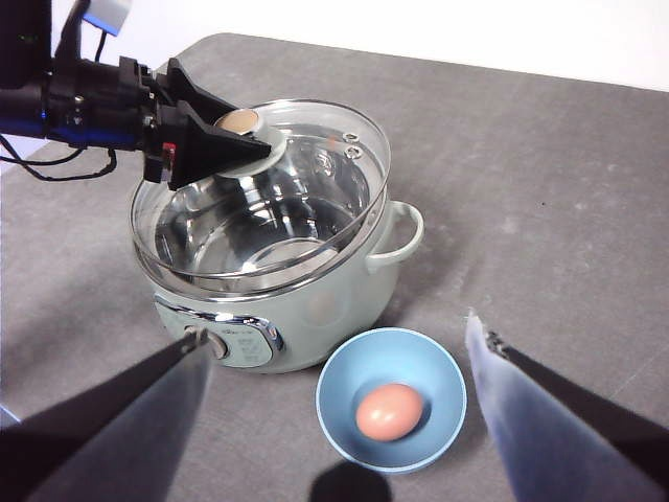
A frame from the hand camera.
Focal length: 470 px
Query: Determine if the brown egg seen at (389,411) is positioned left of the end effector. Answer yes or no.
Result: no
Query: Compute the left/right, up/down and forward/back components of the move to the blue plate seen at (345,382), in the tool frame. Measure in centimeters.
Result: Shift 0.3 cm right, 18.9 cm down and 23.2 cm forward.
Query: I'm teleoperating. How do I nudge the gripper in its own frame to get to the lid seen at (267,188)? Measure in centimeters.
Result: The fingertips will meet the lid seen at (267,188) after a gripper-frame move of 8.2 cm left, 5.3 cm down and 39.2 cm forward.
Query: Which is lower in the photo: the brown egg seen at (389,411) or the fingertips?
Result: In the photo, the brown egg seen at (389,411) appears lower than the fingertips.
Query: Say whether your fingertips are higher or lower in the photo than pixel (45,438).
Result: The fingertips are higher in the photo.
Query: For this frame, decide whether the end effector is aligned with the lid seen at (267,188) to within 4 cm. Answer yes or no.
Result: no
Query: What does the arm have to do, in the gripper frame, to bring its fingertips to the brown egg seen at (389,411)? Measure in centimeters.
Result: The hand-frame displacement from the fingertips to the brown egg seen at (389,411) is 3.8 cm right, 19.0 cm down and 19.5 cm forward.
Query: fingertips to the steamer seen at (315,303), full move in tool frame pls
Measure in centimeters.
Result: The hand-frame displacement from the fingertips to the steamer seen at (315,303) is 2.2 cm left, 10.6 cm down and 22.3 cm forward.
